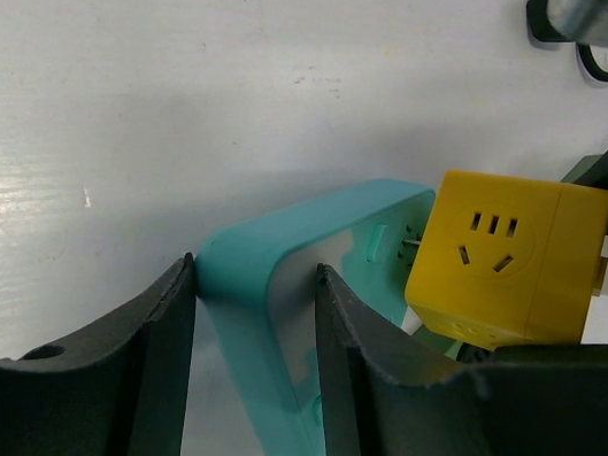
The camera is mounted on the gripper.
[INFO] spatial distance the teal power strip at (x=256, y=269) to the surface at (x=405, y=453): 0.087 m
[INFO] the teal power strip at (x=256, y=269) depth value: 0.139 m
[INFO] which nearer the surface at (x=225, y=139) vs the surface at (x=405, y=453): The surface at (x=405, y=453)
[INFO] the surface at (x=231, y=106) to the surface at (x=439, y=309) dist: 0.126 m
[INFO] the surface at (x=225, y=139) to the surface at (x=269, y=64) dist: 0.044 m
